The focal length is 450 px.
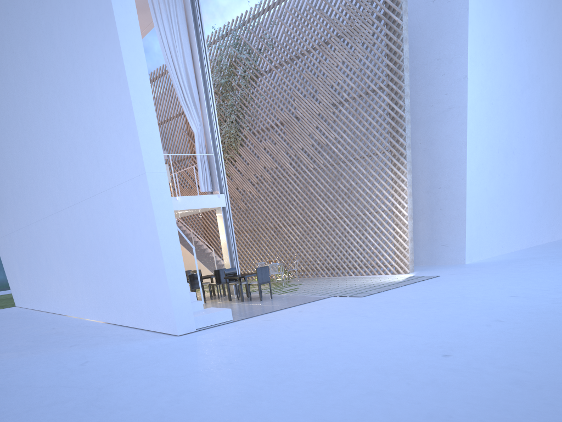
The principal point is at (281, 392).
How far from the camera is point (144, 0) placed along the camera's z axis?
18.7ft

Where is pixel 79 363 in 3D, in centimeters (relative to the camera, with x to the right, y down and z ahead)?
(-161, -23, 362)

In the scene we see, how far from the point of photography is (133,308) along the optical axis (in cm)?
483

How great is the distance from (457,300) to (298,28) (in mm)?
5252

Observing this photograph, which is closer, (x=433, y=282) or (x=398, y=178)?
(x=433, y=282)

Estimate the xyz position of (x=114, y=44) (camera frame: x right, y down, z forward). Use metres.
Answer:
(-1.30, -2.71, 3.51)

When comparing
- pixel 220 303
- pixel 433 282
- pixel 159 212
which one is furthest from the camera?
pixel 220 303

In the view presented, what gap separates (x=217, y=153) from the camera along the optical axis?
6.15 metres

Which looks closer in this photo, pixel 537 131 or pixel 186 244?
pixel 537 131

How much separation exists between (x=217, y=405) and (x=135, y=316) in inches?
117

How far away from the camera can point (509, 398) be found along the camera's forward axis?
1.92 m

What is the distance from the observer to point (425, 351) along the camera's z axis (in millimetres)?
2745

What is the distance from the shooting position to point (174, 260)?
159 inches

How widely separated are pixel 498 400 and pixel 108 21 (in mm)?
3972

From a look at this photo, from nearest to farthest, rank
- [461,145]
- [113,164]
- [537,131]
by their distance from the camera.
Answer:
[113,164]
[461,145]
[537,131]

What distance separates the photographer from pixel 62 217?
18.7 ft

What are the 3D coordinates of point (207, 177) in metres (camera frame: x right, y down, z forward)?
(-1.01, -2.96, 6.21)

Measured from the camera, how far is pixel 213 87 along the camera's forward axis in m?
8.02

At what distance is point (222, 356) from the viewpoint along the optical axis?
10.7 ft

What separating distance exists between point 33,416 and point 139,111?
2.65 meters

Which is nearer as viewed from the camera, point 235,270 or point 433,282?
point 433,282

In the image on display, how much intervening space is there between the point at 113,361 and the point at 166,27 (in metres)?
4.66

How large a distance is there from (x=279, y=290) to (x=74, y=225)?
275cm
